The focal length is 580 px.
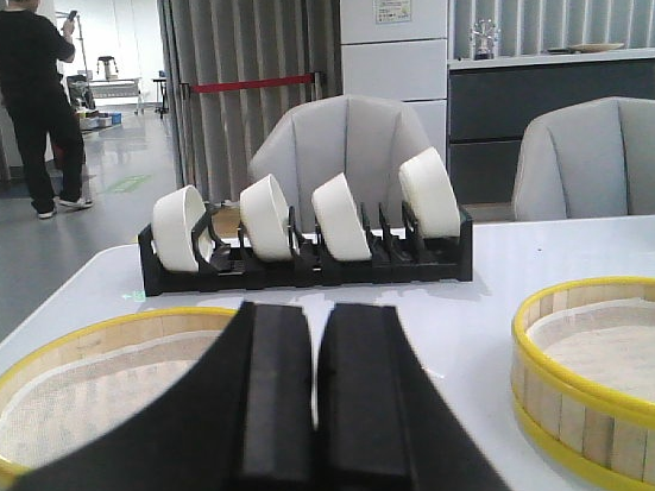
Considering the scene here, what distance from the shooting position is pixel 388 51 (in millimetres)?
3101

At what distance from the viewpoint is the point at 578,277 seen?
71.4 centimetres

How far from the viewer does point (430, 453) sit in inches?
3.02

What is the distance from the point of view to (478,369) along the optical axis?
20.78 inches

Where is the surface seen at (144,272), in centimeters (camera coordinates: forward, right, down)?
(71.0, -22.3, 3.3)

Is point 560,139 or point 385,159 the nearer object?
point 560,139

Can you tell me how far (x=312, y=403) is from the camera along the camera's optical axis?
90 mm

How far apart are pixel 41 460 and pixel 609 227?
0.799m

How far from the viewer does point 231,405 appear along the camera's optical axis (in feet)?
0.267

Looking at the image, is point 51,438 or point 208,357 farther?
point 51,438

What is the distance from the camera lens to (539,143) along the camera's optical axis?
41.97 inches

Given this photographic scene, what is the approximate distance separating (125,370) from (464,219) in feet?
1.351

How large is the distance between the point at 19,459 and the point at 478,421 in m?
0.325

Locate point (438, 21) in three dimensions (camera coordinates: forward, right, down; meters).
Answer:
(3.032, 0.581, -1.176)

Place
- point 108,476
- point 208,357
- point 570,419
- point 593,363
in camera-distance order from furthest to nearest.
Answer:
1. point 593,363
2. point 570,419
3. point 208,357
4. point 108,476

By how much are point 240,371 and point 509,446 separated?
15.17 inches

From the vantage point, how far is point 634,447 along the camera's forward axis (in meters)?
0.360

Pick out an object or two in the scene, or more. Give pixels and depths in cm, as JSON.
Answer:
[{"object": "bowl rack", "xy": [304, 256], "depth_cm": 75.3}]
